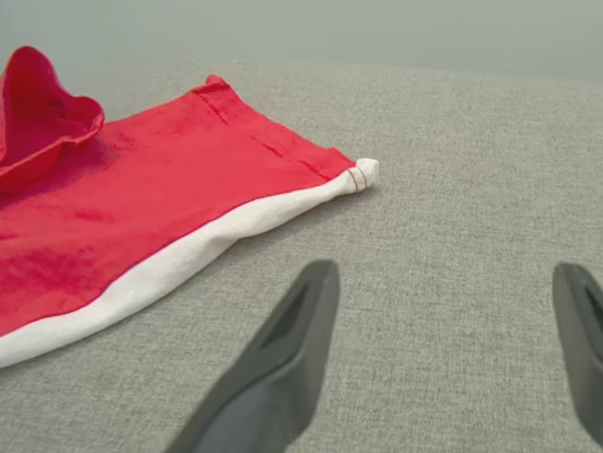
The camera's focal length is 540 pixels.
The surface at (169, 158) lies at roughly 32.5 cm from the camera.
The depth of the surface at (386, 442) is 17.4 cm.
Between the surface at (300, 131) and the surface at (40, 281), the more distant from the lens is the surface at (300, 131).
